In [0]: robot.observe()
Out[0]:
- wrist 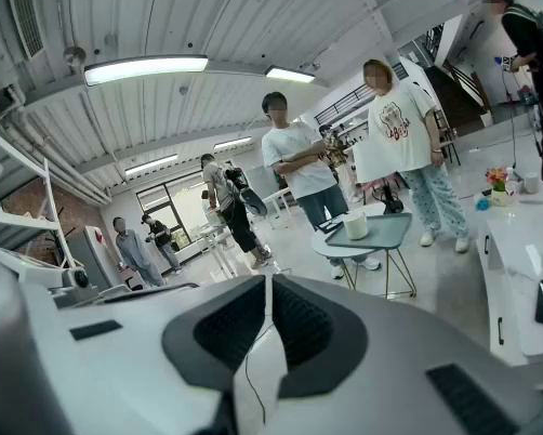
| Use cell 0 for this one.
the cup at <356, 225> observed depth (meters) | 0.6 |
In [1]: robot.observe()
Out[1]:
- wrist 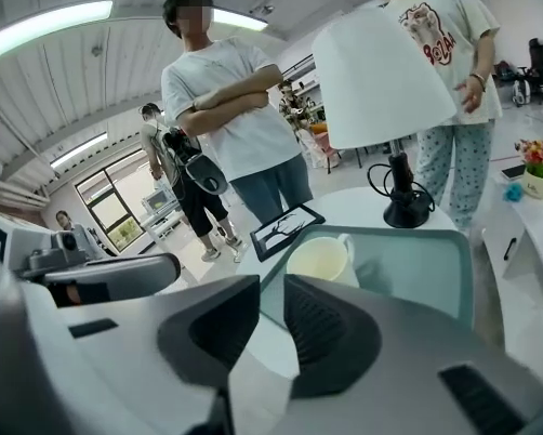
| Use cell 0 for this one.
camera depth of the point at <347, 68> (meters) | 2.8 |
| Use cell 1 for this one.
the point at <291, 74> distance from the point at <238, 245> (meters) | 3.7 |
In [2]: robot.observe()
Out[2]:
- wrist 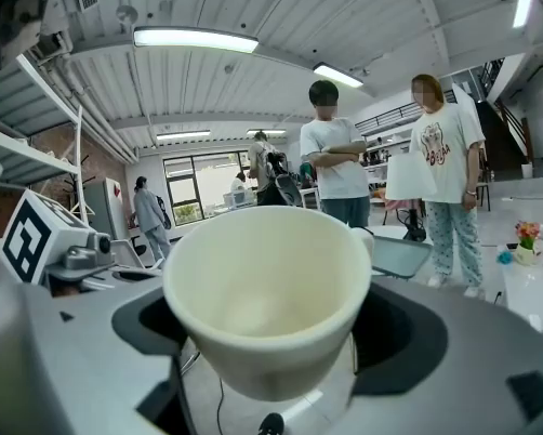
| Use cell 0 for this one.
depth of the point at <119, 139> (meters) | 2.0 |
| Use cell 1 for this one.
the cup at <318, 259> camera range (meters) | 0.2 |
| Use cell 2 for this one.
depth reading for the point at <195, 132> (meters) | 3.0 |
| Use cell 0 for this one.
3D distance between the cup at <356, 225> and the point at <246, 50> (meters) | 2.6 |
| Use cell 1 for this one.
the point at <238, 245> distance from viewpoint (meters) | 1.9 |
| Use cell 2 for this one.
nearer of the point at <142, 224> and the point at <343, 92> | point at <142, 224> |
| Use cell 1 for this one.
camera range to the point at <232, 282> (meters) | 0.1 |
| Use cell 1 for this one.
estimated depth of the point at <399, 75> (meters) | 0.1 |
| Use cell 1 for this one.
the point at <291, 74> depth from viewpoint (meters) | 2.8 |
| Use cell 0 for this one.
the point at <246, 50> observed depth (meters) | 1.6 |
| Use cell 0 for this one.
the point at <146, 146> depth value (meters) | 2.6 |
